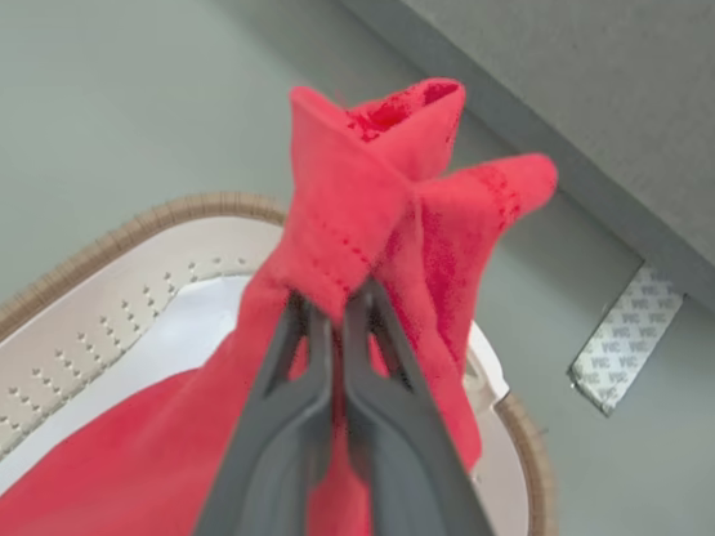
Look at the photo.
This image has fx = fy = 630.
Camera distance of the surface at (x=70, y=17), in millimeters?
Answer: 493 mm
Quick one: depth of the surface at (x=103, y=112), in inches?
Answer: 18.4 in
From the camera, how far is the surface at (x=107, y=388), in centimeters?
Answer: 32.5 cm
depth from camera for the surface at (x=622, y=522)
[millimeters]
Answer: 428 mm
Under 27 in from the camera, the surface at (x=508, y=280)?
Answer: yes
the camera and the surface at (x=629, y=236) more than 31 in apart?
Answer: no
